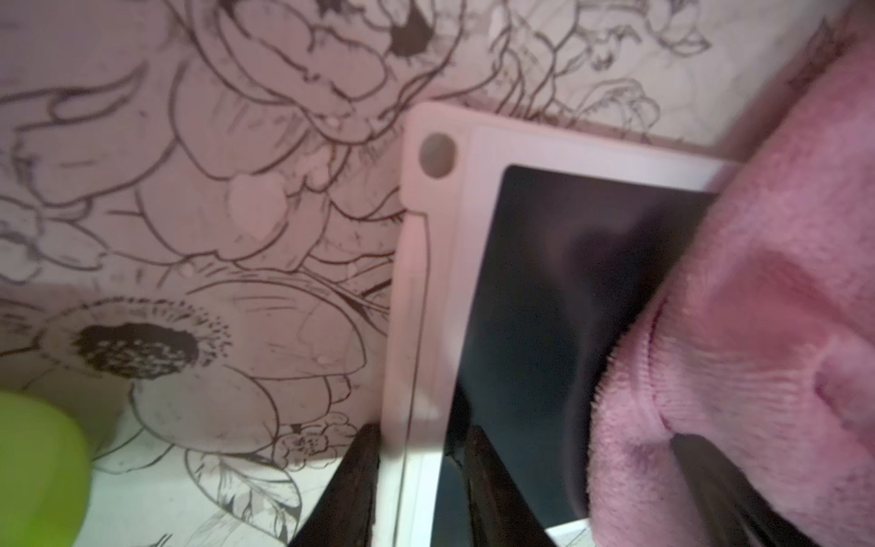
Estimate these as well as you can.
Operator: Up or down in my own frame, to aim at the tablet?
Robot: For the fingers to point right at the tablet, the wrist-cam view says move up.
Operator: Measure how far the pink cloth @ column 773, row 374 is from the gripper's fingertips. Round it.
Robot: The distance from the fingertips to the pink cloth is 3 in.
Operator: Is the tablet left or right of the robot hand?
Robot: The tablet lies to the gripper's right.
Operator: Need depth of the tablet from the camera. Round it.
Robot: Looking through the camera, the tablet is about 3 in away.
